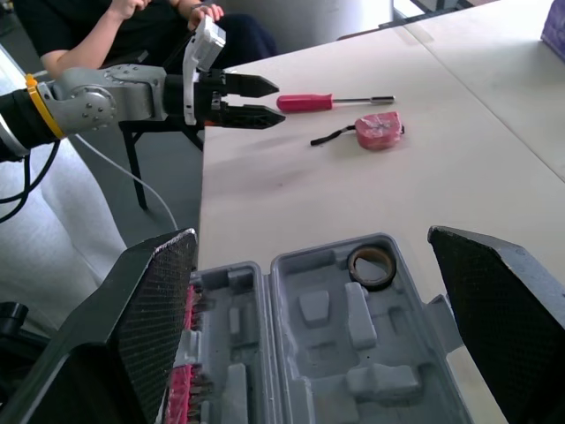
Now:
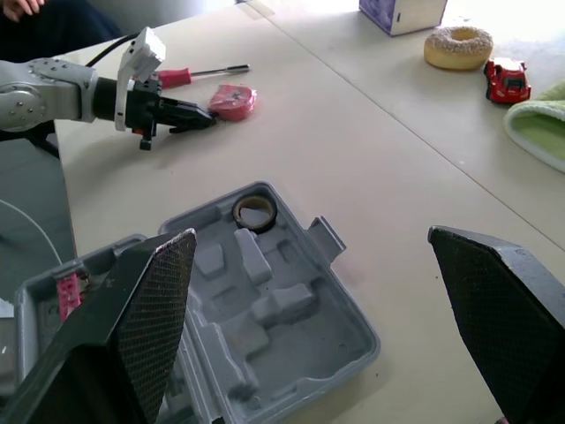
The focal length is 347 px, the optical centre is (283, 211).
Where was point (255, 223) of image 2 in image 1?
[369, 278]
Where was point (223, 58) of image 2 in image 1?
[369, 87]
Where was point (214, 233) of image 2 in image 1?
[325, 278]
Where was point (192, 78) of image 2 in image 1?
[334, 104]
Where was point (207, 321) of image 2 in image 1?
[298, 372]
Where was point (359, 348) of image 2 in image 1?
out of view
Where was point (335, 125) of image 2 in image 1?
[482, 180]
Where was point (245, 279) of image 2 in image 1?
[347, 339]
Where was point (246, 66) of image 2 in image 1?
[392, 98]
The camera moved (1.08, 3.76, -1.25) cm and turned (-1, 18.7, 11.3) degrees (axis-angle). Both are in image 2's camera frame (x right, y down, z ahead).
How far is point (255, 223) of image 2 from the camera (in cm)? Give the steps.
Match in image 1: (369, 278)
Lens distortion: small
Corrected for the turn = (369, 278) rotated by (1, -18.7, -11.3) degrees = (265, 263)
Parallax in y = 263 - 223 = 40 px
Pixels from centre = 263 - 211 = 52 px
Depth = (focal length * move down - pixels from centre * move ahead) / parallax = (347 * 3.76 - 52 * (-1.25)) / 40 = (1304.72 - (-65)) / 40 = 1369.72 / 40 = 34.2 cm
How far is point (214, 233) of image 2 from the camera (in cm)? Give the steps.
Match in image 1: (325, 278)
Lens distortion: small
Corrected for the turn = (325, 278) rotated by (1, -18.7, -11.3) degrees = (223, 274)
Parallax in y = 274 - 233 = 41 px
Pixels from centre = 274 - 211 = 63 px
Depth = (focal length * move down - pixels from centre * move ahead) / parallax = (347 * 3.76 - 63 * (-1.25)) / 41 = (1304.72 - (-78.75)) / 41 = 1383.47 / 41 = 33.7 cm
